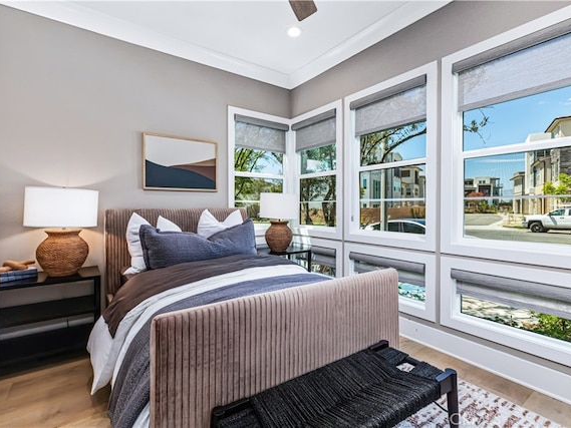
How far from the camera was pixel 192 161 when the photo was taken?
10.8ft

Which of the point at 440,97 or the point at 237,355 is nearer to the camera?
the point at 237,355

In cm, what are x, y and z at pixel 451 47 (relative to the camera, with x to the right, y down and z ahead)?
(130, -131, 238)

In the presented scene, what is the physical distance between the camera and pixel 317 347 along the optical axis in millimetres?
1453

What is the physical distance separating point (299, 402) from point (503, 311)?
1.85 metres

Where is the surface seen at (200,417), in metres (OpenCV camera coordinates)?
(-0.31, 0.75, 1.11)

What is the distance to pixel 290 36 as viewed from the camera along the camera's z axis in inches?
118

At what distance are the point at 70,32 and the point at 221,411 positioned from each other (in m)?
3.22

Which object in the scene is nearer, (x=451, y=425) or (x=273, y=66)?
(x=451, y=425)

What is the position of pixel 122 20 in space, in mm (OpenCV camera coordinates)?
(-1497, -1783, 2793)

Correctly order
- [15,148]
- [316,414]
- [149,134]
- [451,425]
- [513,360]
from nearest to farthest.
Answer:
[316,414] → [451,425] → [513,360] → [15,148] → [149,134]

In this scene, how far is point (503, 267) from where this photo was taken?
210 centimetres

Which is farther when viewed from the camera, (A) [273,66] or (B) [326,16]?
(A) [273,66]

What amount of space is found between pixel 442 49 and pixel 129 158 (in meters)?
2.93

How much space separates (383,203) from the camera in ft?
10.1

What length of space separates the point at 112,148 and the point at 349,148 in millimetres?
2354

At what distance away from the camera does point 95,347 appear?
6.57ft

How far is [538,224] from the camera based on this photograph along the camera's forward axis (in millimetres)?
2031

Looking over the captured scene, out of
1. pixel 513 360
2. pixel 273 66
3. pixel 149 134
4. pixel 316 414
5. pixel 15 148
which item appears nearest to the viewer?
pixel 316 414

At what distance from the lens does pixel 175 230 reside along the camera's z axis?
9.05ft

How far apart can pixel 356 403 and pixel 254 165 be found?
3094 mm

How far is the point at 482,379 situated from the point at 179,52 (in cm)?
389

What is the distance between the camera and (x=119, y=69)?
289cm
